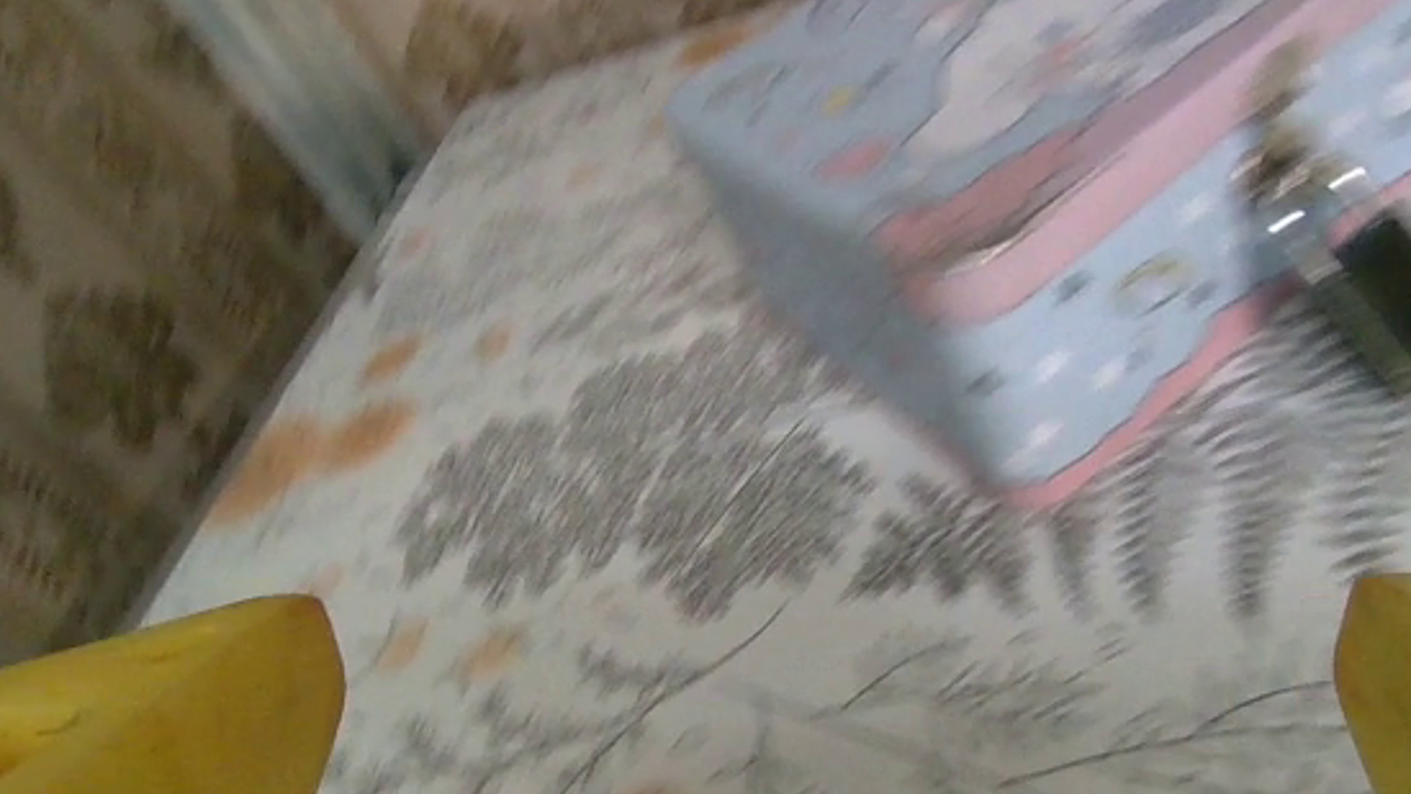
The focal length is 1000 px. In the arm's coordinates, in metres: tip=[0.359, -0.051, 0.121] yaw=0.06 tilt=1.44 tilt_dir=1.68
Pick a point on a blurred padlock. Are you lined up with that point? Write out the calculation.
Blurred padlock: at (1389, 291)
Going straight down, the gripper lands: below the picture
Gap right in the picture: about 0.098 m
Gap up in the picture: about 0.112 m
Picture right, in the arm's axes = (cos(yaw), sin(yaw)) = (cos(0.06), sin(0.06)) = (0.998, 0.060)
Picture up, in the arm's axes = (-sin(yaw), cos(yaw)) = (-0.060, 0.998)
Move = gap right * picture right + gap up * picture up = 0.098 * (0.998, 0.060) + 0.112 * (-0.060, 0.998) = (0.091, 0.118) m
Goal = tip + move = (0.359, -0.051) + (0.091, 0.118) = (0.450, 0.067) m
Length of the move = sqrt(0.091^2 + 0.118^2) = 0.149 m
Lined up (within 0.02 m)? 0.149 >= 0.02, so no
